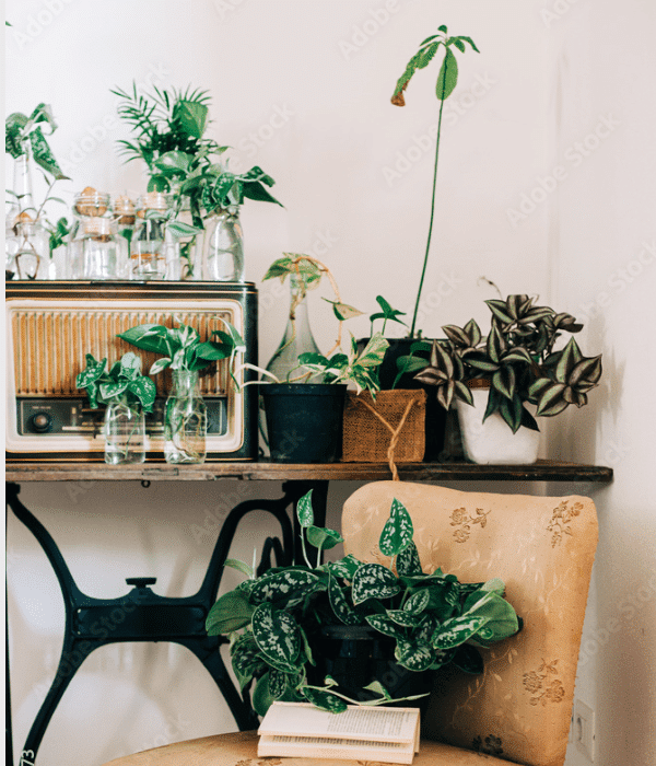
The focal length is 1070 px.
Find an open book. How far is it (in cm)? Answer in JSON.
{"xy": [340, 732], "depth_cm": 120.7}
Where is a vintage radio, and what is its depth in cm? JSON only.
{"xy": [95, 329], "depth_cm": 162.2}
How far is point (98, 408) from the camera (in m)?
1.617
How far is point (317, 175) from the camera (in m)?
1.937
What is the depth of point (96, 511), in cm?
191.7
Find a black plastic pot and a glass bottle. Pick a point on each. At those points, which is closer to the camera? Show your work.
Black plastic pot: at (365, 664), depth ≈ 124.8 cm
Glass bottle: at (294, 339), depth ≈ 172.3 cm
Depths: 124.8 < 172.3
Answer: black plastic pot
